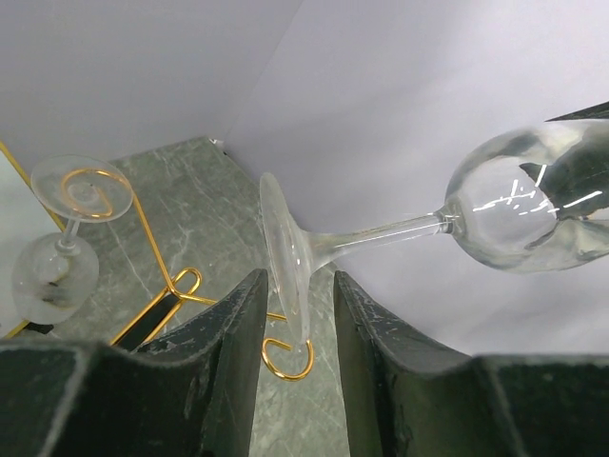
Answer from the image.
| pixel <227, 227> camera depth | 30 inches. |
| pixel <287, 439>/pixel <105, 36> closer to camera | Pixel <105, 36>. |
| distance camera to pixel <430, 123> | 28 inches. |
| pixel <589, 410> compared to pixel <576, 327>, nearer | Pixel <589, 410>. |
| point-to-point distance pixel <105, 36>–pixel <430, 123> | 21 inches. |
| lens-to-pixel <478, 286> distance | 31 inches. |
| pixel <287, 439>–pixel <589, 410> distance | 24 inches. |
